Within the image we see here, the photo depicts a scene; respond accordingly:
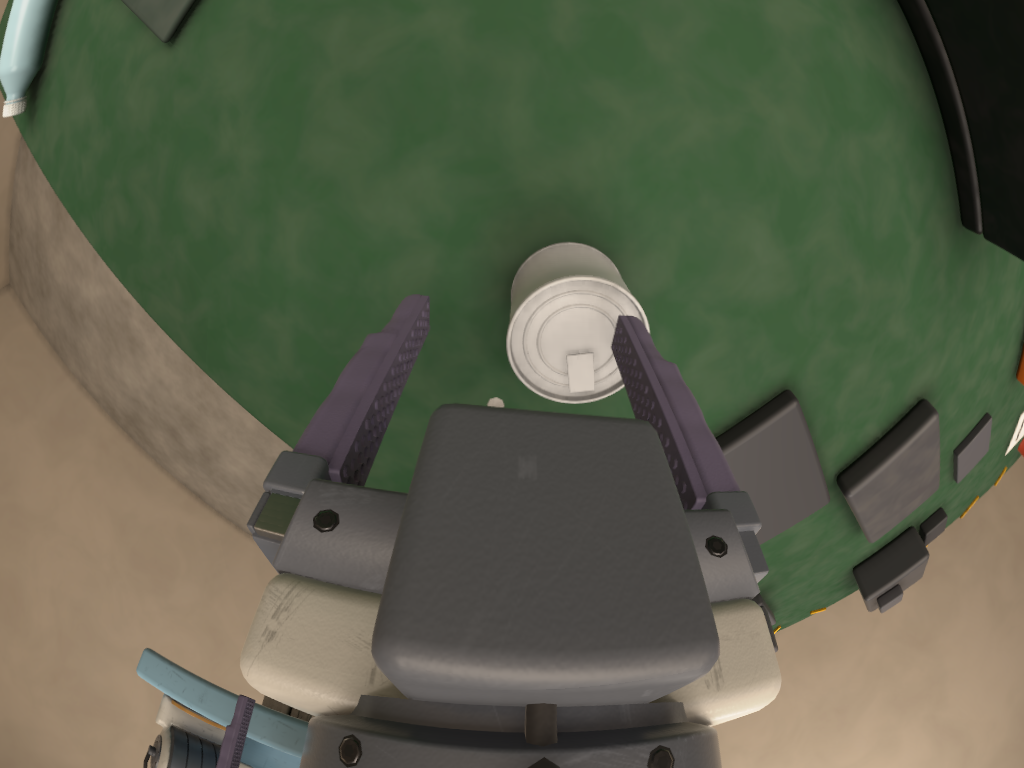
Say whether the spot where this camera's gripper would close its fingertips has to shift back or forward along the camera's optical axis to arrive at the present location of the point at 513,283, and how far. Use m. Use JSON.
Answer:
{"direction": "forward", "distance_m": 0.072}

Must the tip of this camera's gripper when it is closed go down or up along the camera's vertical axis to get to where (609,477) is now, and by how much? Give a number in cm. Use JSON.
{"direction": "down", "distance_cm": 3.8}

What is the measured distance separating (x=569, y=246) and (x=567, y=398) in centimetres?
8.9

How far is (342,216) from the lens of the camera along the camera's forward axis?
0.217m

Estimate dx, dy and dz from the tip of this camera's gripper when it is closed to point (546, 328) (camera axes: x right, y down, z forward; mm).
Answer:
(12, 0, 26)

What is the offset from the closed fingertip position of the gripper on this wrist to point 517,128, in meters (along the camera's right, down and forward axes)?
(-0.002, -0.116, 0.020)

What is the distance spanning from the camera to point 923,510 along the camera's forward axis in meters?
0.433

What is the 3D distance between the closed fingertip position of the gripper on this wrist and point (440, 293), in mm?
101

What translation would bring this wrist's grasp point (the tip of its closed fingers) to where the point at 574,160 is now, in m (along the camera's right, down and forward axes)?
(0.031, -0.101, 0.029)

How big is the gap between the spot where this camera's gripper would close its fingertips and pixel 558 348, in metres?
0.039

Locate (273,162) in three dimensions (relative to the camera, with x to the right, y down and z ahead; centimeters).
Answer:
(-15.5, -14.4, 19.2)

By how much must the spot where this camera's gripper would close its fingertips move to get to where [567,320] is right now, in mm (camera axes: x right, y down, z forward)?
(23, -4, 23)

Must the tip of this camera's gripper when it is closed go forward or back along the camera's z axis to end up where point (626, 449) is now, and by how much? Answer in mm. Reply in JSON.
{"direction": "back", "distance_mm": 120}

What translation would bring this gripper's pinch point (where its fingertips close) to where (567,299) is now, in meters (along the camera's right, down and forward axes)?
(0.022, -0.013, 0.017)

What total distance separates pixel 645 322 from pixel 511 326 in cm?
6.7

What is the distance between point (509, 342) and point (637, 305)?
6.6cm

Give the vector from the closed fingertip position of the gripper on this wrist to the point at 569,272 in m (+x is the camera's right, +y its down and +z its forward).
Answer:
(0.023, -0.026, 0.014)

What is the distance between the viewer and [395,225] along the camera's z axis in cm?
22.1

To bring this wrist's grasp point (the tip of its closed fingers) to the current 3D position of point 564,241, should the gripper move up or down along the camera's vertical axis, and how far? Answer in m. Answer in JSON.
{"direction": "up", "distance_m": 0.059}

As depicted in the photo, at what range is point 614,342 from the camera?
166 mm
